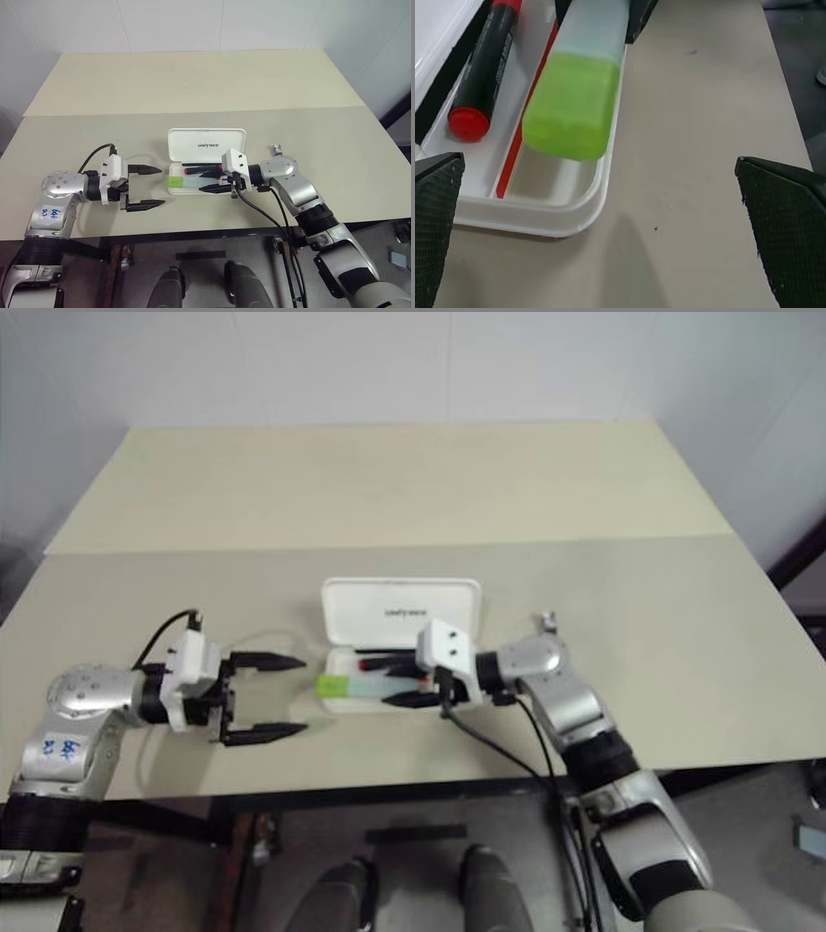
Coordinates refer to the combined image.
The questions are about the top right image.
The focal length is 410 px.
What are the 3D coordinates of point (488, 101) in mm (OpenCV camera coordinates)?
(-60, -24, 179)

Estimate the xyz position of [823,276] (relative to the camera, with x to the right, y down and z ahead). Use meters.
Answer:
(0.034, 0.021, 0.074)

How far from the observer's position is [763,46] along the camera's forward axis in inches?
9.34

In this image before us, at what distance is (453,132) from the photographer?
178 millimetres

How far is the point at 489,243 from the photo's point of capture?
0.488ft

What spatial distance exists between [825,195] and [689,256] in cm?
8.0

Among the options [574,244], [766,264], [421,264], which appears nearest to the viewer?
[421,264]

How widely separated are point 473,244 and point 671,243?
74mm

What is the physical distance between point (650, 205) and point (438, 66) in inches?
4.62

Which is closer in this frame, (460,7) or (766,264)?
(766,264)

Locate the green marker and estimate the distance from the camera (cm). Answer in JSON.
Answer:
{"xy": [580, 71], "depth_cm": 13.9}

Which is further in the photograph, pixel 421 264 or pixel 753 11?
pixel 753 11

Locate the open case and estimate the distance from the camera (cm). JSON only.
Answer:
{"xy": [552, 203], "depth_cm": 16.3}

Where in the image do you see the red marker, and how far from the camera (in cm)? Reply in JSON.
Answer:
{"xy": [483, 59], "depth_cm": 19.3}

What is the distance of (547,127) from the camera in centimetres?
12.7

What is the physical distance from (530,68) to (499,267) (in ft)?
0.381

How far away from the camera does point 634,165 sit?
175 millimetres

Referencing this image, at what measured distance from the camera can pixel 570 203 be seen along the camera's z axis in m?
0.154

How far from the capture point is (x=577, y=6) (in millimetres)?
169

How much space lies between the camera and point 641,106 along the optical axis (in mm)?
198
